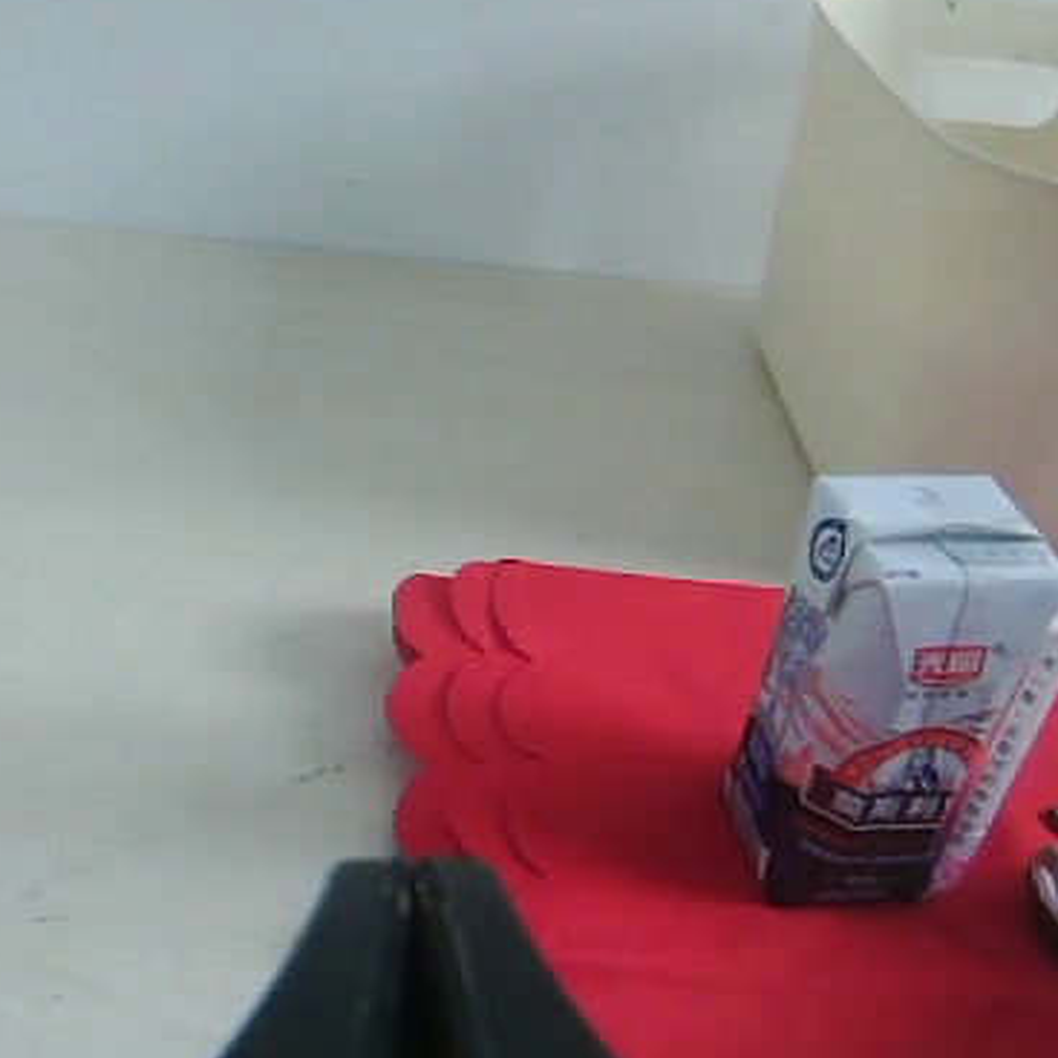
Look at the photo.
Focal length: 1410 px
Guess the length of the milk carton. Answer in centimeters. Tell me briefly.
Looks like 10.6 cm.

